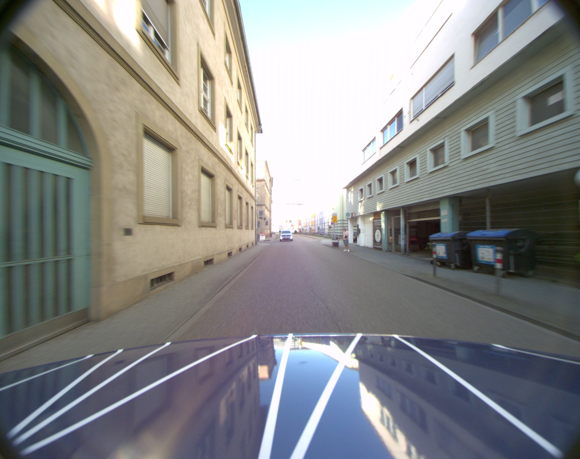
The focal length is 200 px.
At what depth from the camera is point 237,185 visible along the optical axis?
13023 mm

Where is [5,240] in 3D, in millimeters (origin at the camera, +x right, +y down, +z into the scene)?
(-3586, 105, 2557)

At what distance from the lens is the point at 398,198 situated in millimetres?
12453

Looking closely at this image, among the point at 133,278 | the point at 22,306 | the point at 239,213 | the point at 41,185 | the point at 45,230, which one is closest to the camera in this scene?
the point at 22,306

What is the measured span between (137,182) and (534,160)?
33.3 feet

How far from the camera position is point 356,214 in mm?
20068

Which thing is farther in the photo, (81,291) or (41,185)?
(81,291)

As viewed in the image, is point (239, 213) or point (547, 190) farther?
point (239, 213)

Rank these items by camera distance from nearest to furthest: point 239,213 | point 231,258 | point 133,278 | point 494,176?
point 133,278, point 494,176, point 231,258, point 239,213

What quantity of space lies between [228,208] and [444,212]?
10694mm

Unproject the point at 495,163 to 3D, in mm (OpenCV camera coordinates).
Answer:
(6682, -2238, 6648)

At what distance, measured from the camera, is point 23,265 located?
301 cm

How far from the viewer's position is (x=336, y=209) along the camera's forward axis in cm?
4010

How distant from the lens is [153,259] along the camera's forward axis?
4.92 m

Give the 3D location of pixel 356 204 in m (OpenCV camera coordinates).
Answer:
(6.41, -2.69, 20.07)

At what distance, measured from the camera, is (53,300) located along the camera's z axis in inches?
120

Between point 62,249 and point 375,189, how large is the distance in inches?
648

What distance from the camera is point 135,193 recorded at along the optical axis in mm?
4359

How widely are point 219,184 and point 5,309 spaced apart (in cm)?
754

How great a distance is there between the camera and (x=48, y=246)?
3507 mm

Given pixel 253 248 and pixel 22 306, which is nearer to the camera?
pixel 22 306

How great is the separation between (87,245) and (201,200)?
15.5ft

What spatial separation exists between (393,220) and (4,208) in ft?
51.2
